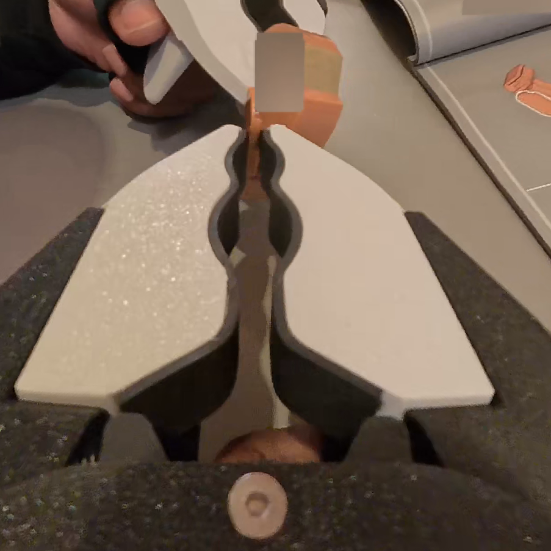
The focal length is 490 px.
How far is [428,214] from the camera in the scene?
0.681 feet

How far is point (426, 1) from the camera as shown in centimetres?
22.8

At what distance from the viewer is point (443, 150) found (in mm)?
222

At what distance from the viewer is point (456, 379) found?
2.84 inches

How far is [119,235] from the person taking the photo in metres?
0.088

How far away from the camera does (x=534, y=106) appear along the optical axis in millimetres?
220

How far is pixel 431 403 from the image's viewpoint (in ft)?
0.228

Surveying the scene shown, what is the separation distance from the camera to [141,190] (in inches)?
3.85
